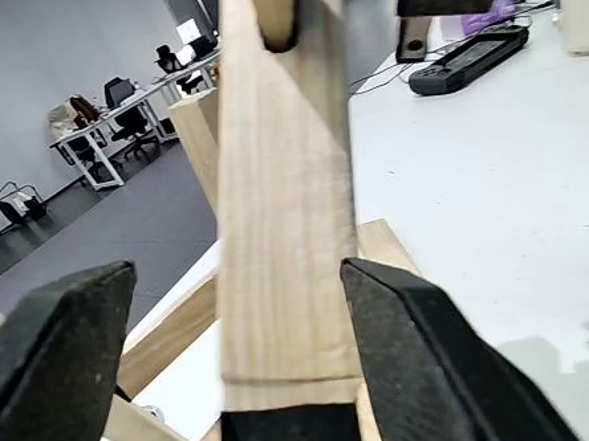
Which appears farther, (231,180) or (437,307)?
(231,180)

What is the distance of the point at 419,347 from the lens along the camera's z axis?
0.062 m

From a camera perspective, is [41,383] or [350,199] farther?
[350,199]

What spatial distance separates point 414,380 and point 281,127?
0.081 meters

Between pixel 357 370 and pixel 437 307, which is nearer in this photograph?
pixel 437 307

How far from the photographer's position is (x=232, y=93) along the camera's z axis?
0.124m

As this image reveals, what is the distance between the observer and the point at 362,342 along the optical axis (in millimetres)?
84

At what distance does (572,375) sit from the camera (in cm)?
25.5

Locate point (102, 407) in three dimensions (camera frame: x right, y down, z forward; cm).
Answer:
(-3.9, 3.8, 7.6)

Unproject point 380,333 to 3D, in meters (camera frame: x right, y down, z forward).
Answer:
(0.016, 0.021, 0.076)

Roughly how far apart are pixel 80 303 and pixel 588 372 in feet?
0.977

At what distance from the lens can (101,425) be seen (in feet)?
0.248

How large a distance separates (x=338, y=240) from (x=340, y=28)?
6.4 centimetres

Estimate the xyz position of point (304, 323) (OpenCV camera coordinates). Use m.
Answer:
(0.003, 0.028, 0.106)

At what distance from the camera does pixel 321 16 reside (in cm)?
12.7

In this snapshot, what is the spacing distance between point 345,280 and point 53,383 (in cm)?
6.1

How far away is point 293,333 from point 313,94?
0.069m

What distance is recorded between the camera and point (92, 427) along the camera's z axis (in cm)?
7.1

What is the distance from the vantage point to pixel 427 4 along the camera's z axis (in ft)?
0.519

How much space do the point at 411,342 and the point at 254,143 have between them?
76 millimetres

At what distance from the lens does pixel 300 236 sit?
0.371 ft
